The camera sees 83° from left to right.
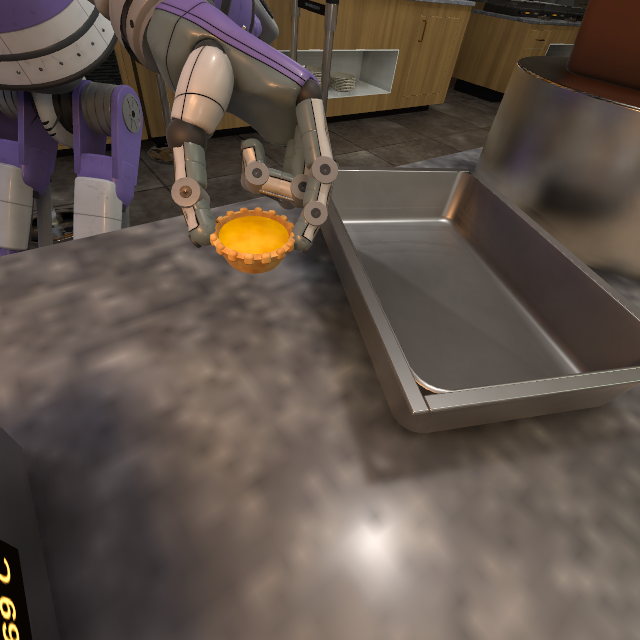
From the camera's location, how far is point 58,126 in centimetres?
67.8

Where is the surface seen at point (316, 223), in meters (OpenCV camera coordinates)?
(-0.002, -0.056, 0.212)

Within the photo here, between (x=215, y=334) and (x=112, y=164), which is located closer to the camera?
(x=215, y=334)

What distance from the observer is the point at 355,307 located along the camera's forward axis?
0.976ft

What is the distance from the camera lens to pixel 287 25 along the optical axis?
8.164 ft

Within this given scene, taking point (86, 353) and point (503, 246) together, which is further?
point (503, 246)

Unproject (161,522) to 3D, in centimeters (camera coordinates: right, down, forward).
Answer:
(-8.2, 10.5, 18.8)

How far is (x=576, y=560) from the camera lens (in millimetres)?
195

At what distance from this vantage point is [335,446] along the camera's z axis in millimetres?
228

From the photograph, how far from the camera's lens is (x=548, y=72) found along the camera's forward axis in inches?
16.56

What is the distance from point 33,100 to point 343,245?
2.429 feet

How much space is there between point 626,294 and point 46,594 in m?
0.51

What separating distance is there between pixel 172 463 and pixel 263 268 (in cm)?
12.5

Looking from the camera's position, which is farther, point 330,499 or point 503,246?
point 503,246

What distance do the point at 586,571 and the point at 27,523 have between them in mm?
279

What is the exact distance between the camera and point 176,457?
213 mm

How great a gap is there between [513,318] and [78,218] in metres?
0.74

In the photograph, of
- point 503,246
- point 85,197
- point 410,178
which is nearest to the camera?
point 503,246

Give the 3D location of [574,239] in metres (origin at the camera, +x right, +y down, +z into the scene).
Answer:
(0.286, -0.091, 0.408)

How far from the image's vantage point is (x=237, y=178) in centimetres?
232.8

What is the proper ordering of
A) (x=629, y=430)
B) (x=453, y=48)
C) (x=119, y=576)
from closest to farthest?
(x=119, y=576) < (x=629, y=430) < (x=453, y=48)

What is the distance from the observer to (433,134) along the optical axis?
339.0cm
